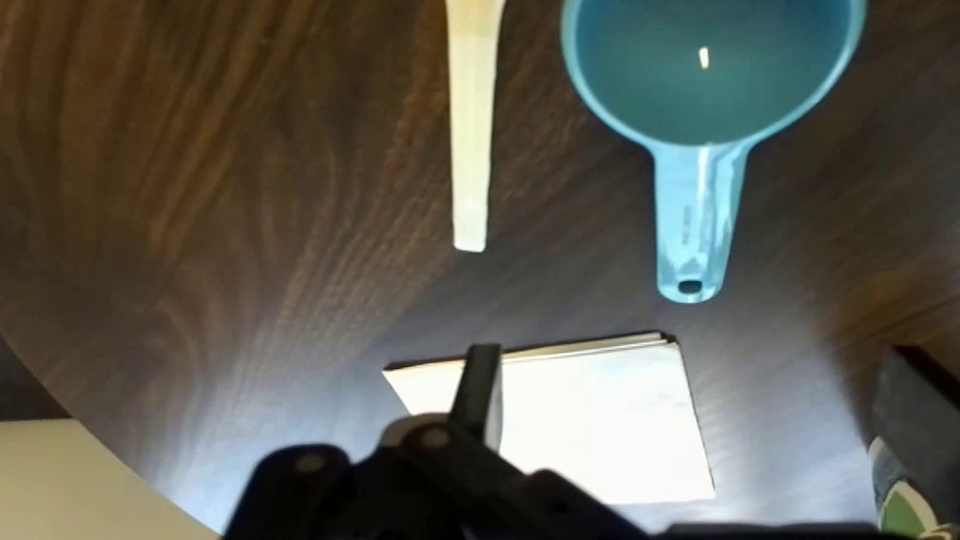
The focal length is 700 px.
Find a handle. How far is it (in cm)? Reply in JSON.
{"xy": [700, 172], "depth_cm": 18.2}
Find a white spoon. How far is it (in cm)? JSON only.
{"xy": [472, 18], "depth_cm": 17.2}
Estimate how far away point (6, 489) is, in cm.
120.3
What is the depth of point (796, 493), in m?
0.348
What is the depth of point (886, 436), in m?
0.157
